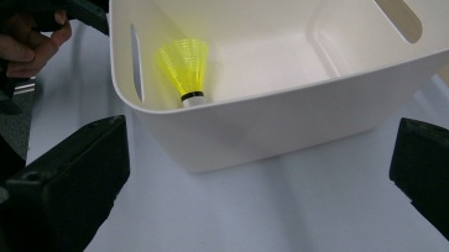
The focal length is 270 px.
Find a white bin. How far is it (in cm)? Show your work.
Location: (291, 122)
Edges: (111, 64), (443, 64)
Span in pixels = 443 − 111 = 332 px
Real span ≈ 22.8 cm
Depth = focal length × real span ÷ span in pixels = 270 × 22.8 ÷ 332 = 18.5 cm
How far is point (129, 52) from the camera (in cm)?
21.3
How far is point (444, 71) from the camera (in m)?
0.37
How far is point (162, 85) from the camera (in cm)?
27.9
